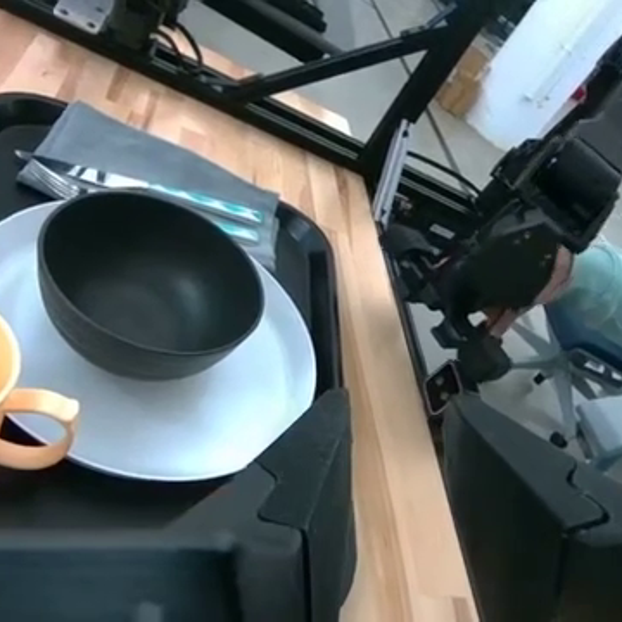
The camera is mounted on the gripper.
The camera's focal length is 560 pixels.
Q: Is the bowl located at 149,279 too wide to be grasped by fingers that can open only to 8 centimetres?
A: Yep
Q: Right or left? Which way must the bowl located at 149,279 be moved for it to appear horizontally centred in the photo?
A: Right
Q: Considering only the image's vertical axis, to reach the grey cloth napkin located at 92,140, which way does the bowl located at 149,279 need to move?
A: Up
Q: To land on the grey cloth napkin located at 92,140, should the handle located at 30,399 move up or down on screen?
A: Up
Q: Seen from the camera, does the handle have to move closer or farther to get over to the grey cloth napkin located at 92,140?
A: Farther
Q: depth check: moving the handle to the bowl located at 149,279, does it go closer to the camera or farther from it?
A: Farther
